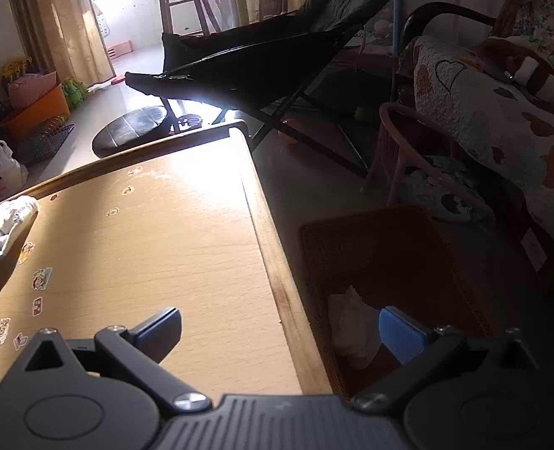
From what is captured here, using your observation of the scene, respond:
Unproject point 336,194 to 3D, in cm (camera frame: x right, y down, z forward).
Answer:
(18.5, -9.6, 96.3)

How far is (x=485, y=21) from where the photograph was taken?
2.803 ft

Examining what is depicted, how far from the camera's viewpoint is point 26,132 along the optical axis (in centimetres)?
150.0

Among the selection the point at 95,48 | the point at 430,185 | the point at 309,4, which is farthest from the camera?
the point at 95,48

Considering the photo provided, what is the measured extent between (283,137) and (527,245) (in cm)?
94.8

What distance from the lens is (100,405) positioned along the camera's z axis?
0.047 metres

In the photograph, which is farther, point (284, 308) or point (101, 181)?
point (101, 181)

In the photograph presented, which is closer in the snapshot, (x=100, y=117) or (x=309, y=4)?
(x=309, y=4)

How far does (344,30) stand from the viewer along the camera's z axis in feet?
2.103

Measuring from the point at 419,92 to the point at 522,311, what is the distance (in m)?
0.737

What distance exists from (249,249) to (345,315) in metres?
0.449

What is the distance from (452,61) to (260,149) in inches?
30.51

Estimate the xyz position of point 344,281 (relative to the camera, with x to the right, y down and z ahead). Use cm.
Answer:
(15.7, 13.0, 70.7)

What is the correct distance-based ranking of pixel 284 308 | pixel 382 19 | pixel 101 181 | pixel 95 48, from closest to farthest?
pixel 284 308 < pixel 101 181 < pixel 382 19 < pixel 95 48

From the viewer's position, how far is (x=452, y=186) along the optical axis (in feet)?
1.787

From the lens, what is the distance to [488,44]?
28.35 inches

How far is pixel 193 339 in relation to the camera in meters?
0.202

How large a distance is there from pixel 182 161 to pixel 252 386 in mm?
273

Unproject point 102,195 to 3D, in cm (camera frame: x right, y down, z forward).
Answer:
(-21.0, -3.7, 33.5)

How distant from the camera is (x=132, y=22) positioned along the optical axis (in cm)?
311.6

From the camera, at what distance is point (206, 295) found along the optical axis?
22.7 centimetres

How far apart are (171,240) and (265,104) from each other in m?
0.604

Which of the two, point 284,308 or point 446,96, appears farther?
point 446,96
